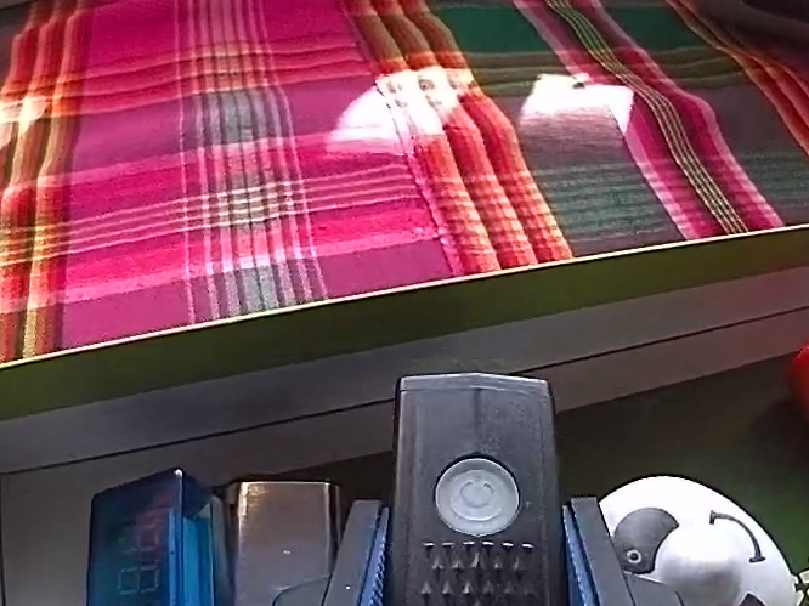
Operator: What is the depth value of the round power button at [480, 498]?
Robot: 11.4 centimetres
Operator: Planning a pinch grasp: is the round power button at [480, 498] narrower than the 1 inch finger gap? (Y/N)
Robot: Y
